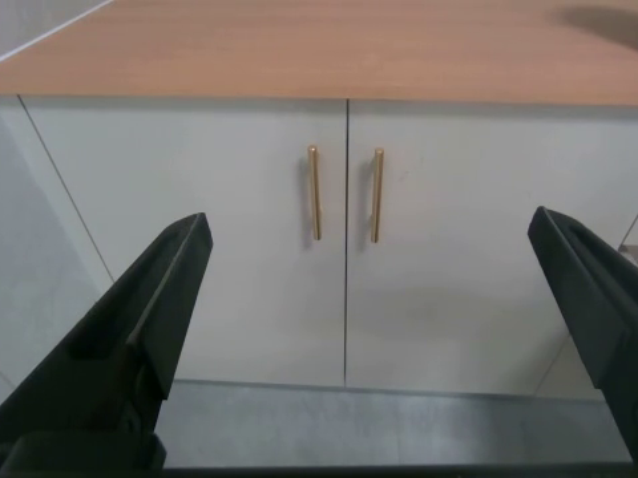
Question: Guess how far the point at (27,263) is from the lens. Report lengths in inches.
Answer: 22.8 in.

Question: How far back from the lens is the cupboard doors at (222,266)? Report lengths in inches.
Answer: 26.0 in.

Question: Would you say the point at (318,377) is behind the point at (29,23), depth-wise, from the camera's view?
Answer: Yes.

